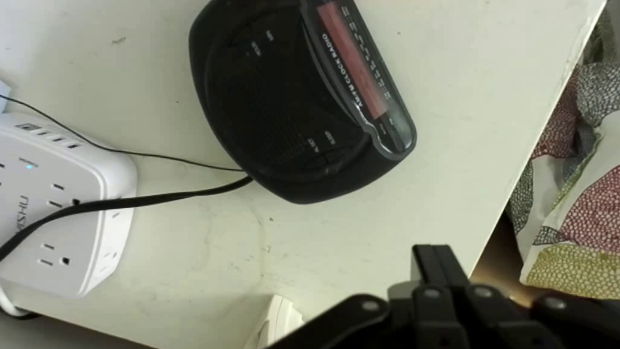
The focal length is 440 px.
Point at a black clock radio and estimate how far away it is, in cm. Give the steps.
Location: (311, 122)
Edge pixels: (213, 129), (377, 50)
Size in the image = √((377 - 213)² + (129 - 50)²) = 182 px
True size ≈ 10.8 cm
Distance from the camera = focal length · true size / size in the image = 440 · 10.8 / 182 = 26.1 cm
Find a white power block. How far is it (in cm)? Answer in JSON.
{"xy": [40, 172], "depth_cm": 27.5}
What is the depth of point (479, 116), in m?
0.294
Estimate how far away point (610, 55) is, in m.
0.491
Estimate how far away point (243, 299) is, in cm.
35.2
